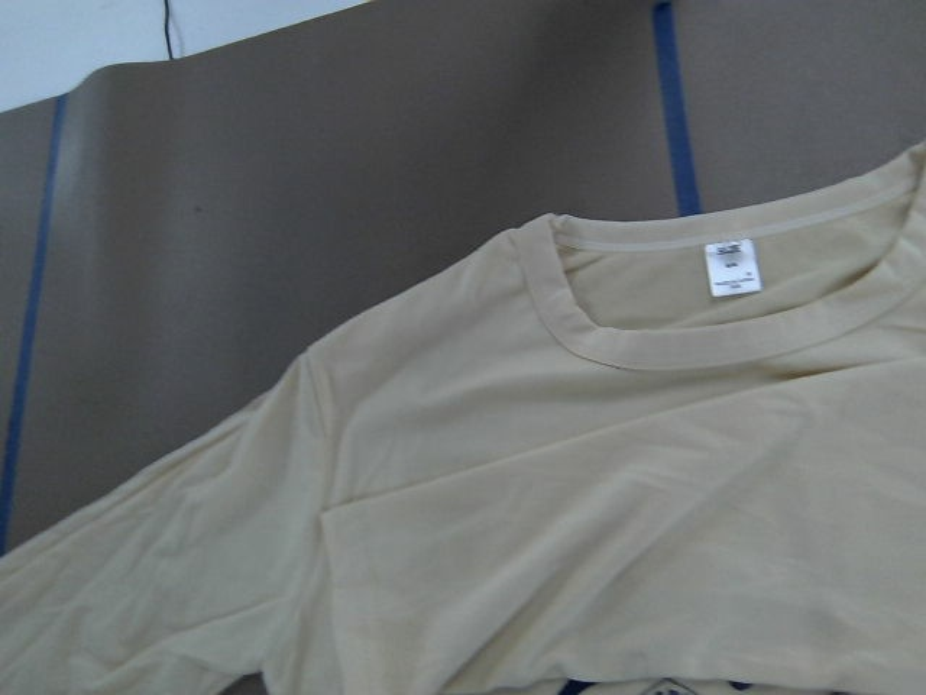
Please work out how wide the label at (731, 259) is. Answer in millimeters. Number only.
22
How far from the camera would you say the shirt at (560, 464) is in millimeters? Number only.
304
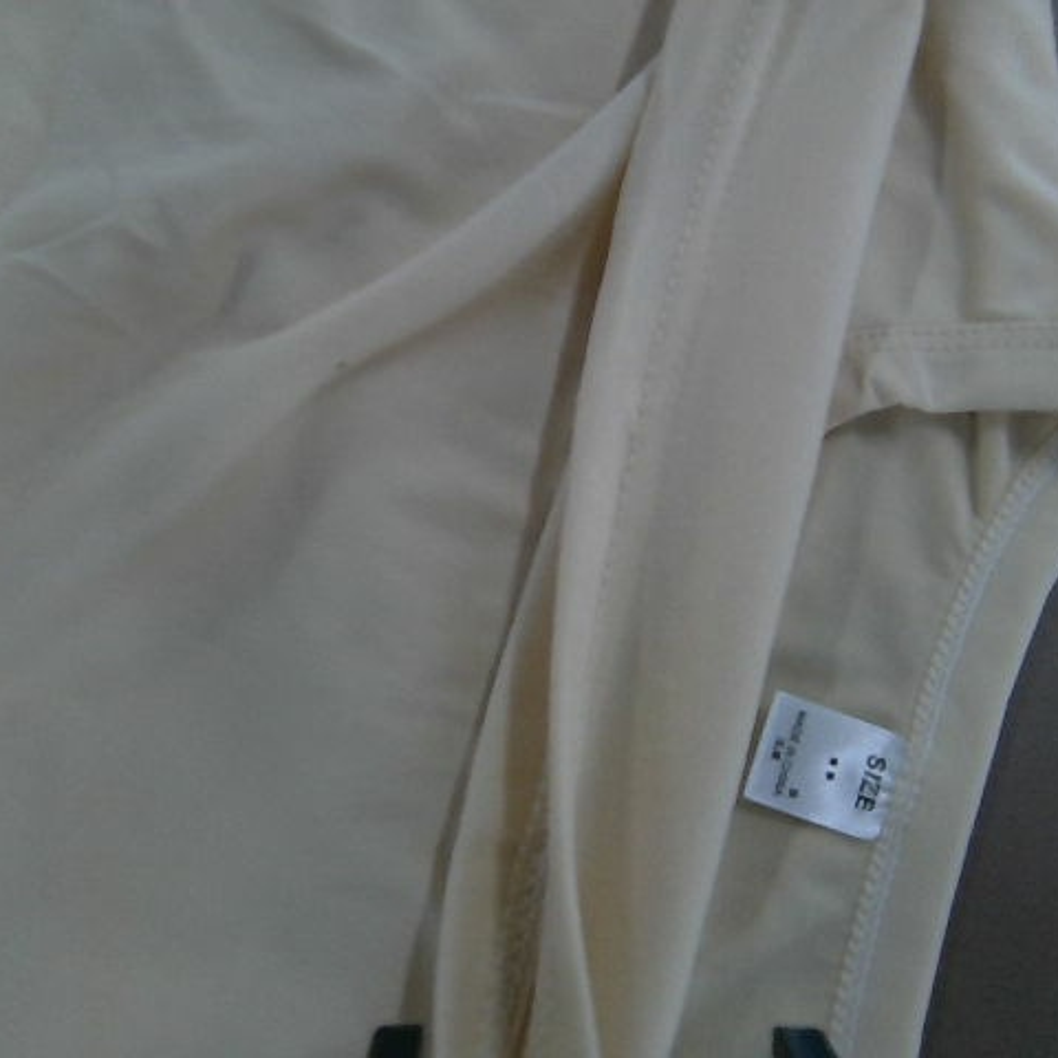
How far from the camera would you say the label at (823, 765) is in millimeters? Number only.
188
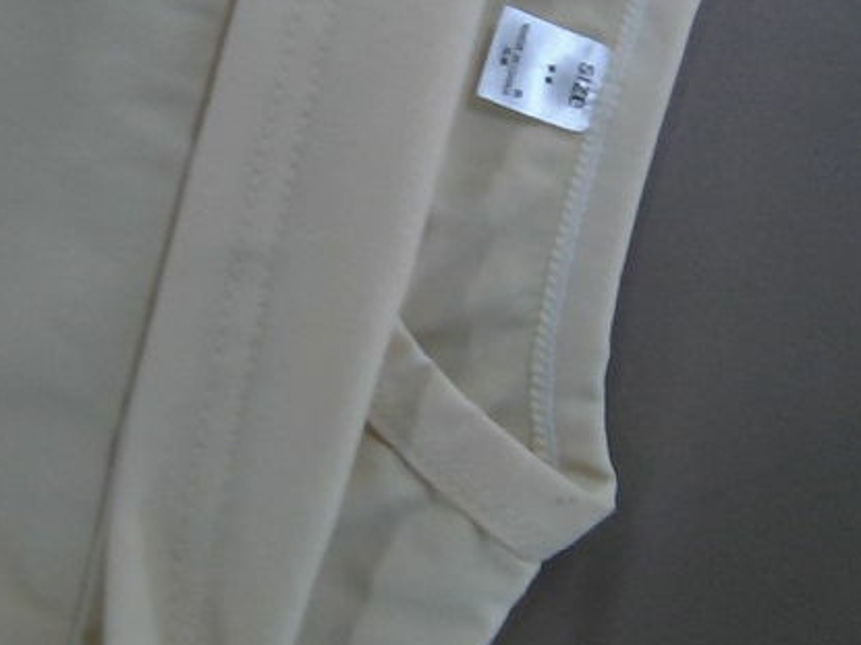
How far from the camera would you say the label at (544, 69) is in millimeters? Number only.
208
